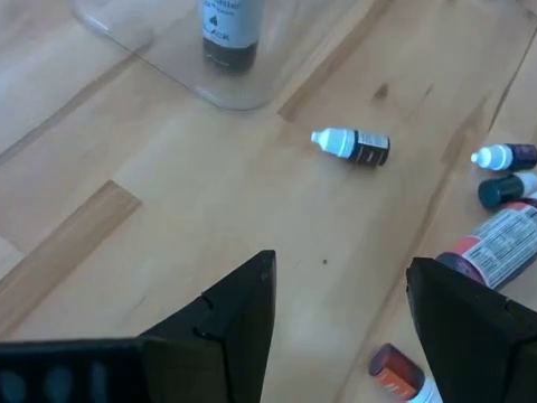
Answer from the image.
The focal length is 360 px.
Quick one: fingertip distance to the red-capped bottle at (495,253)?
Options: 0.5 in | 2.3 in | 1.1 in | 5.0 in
5.0 in

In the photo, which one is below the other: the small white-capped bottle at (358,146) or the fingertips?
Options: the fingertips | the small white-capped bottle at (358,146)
the fingertips

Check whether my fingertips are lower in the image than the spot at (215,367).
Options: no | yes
no

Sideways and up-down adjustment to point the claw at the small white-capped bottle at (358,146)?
right 0.7 in, up 0.5 in

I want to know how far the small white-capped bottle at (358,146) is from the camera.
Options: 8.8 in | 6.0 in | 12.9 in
8.8 in

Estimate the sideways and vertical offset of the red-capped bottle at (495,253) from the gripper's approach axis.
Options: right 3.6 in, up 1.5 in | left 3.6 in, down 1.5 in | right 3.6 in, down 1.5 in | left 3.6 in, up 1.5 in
right 3.6 in, down 1.5 in

